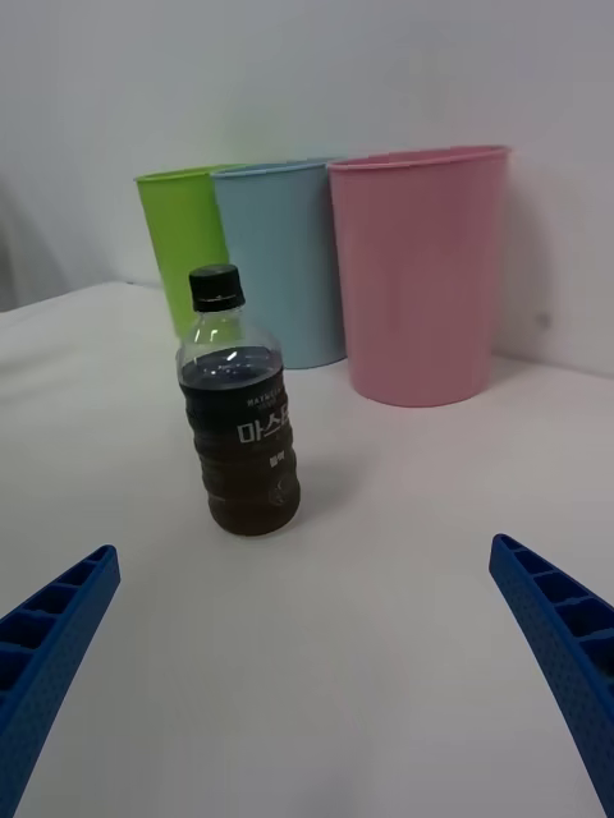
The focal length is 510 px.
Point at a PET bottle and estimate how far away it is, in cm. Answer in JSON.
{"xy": [241, 410], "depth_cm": 30.5}
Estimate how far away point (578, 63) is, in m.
0.42
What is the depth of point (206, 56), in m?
0.68
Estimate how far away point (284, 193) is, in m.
0.50
